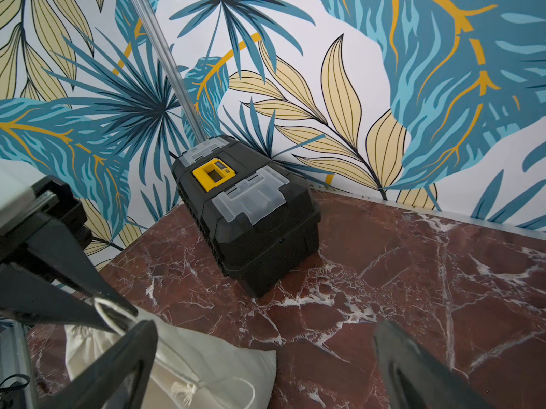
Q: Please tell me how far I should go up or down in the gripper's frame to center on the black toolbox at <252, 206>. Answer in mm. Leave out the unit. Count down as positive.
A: 91
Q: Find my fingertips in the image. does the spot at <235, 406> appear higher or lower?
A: Lower.
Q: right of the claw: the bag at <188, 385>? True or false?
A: False.
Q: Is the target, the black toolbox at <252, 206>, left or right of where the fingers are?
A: left
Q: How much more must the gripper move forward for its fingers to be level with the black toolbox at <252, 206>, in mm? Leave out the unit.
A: 276
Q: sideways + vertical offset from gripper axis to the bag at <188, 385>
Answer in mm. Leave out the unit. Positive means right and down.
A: [-63, 124]
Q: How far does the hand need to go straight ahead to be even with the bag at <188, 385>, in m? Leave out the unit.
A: 0.043
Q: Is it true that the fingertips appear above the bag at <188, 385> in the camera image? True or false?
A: True.
